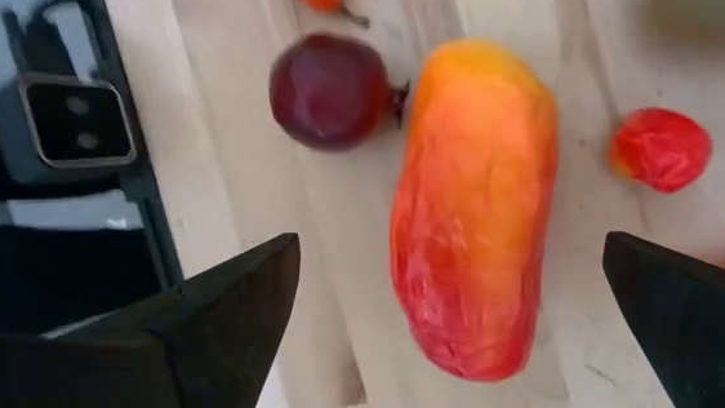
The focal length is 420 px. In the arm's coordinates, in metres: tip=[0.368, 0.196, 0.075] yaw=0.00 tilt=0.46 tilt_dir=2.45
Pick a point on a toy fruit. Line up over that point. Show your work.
Toy fruit: at (474, 199)
Going straight down, the gripper lands at: (468, 234)
Offset right in the picture ≈ 0.001 m
Offset up in the picture ≈ 0.011 m
Picture right, in the arm's axes = (cos(yaw), sin(yaw)) = (cos(0.00), sin(0.00)) = (1.000, 0.000)
Picture up, in the arm's axes = (-sin(yaw), cos(yaw)) = (0.000, 1.000)
Move = offset right × picture right + offset up × picture up = 0.001 × (1.000, 0.000) + 0.011 × (0.000, 1.000) = (0.001, 0.011) m
Goal = tip + move = (0.368, 0.196) + (0.001, 0.011) = (0.369, 0.207) m
Length of the move = √(0.001² + 0.011²) = 0.011 m
Lined up before the move (within 0.02 m)? 0.011 < 0.02, so yes
